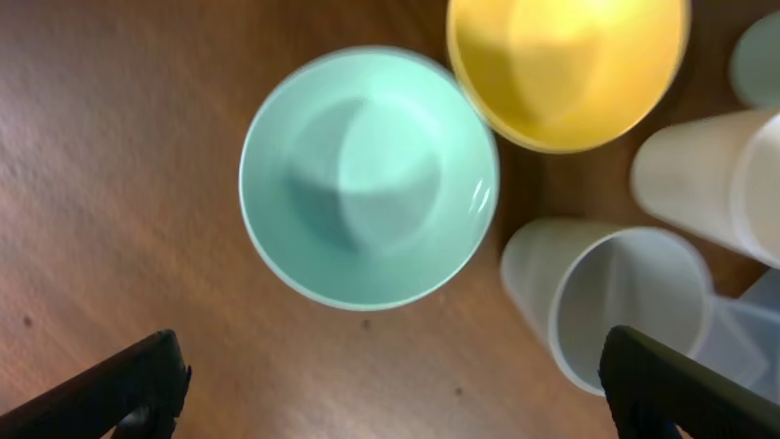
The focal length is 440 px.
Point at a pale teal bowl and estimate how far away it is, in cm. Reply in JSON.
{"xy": [367, 174], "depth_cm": 24.8}
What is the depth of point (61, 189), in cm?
22.9
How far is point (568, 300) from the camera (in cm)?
26.9
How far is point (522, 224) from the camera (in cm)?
26.8
